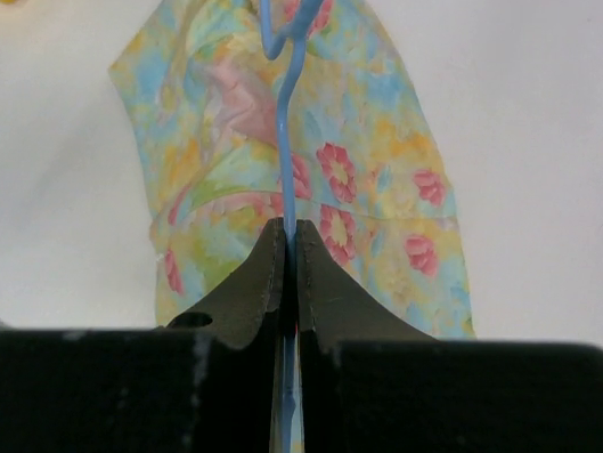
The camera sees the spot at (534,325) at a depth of 0.370 m.
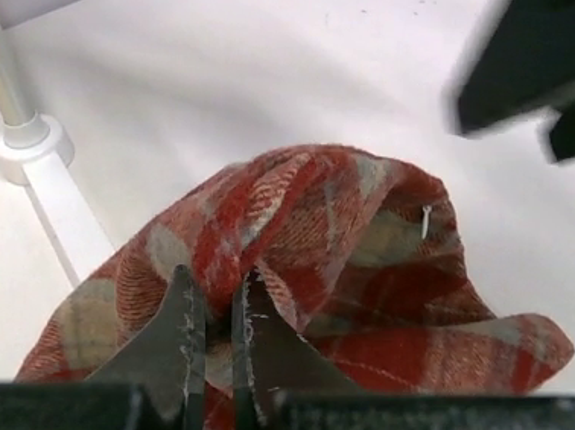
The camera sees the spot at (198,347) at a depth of 0.096 m.
